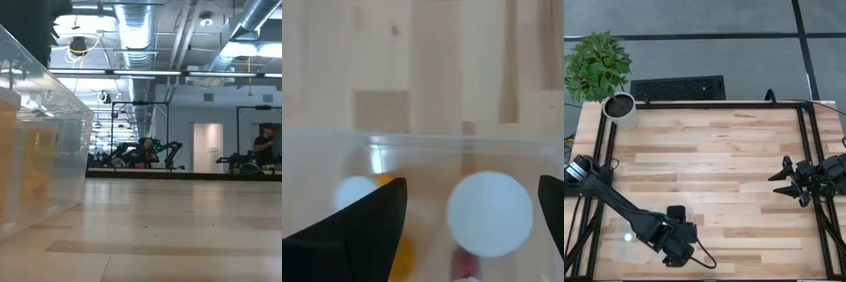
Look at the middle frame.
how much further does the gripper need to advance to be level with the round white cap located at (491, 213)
0.5 in
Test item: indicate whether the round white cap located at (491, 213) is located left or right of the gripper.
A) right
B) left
A
